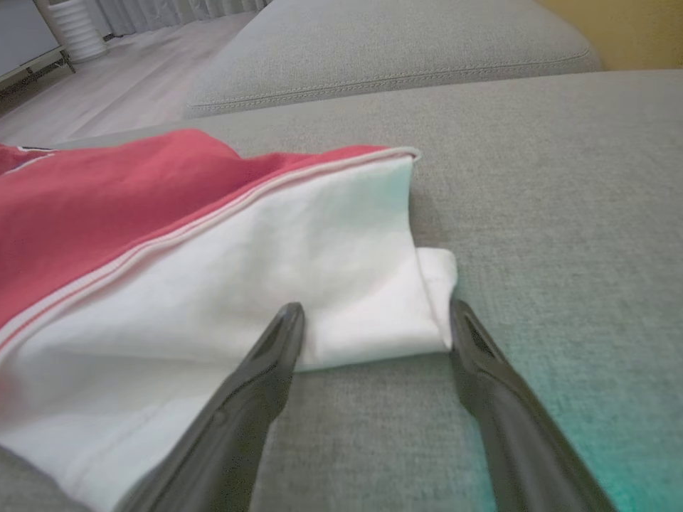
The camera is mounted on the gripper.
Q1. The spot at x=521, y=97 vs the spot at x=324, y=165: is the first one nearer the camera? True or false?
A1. false

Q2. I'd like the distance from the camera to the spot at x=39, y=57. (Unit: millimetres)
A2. 2235 millimeters

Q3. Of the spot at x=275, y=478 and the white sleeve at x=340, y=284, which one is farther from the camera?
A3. the white sleeve at x=340, y=284

